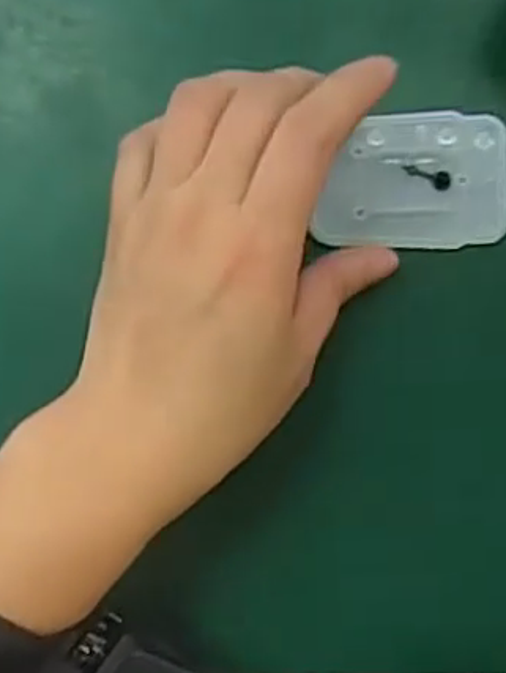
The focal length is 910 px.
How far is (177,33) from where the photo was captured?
0.316 m

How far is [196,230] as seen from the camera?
0.262 metres

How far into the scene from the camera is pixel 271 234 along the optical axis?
25.6 centimetres

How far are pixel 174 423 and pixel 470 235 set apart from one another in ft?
0.421

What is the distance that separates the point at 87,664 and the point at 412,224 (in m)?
0.180

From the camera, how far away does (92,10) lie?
1.045 ft

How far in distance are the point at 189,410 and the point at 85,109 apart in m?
0.120

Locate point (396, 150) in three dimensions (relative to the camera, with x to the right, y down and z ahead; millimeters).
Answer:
(50, -64, 318)

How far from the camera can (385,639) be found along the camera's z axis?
318 millimetres

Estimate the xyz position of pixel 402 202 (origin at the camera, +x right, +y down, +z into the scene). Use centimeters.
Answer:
(5.2, -4.6, 31.8)

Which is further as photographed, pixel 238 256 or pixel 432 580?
pixel 432 580

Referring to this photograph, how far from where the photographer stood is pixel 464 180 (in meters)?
0.317

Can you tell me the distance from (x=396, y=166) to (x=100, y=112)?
10.2 cm

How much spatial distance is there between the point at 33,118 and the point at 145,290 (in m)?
0.089

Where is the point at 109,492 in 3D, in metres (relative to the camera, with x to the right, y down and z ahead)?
(-0.041, 0.045, 0.261)

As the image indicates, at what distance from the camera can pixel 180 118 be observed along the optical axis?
0.274 meters

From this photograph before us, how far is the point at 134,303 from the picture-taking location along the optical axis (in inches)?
10.62

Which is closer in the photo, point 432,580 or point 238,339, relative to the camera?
point 238,339

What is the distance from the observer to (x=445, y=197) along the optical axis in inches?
12.53

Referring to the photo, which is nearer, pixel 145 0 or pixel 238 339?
pixel 238 339

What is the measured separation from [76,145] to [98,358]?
0.275ft
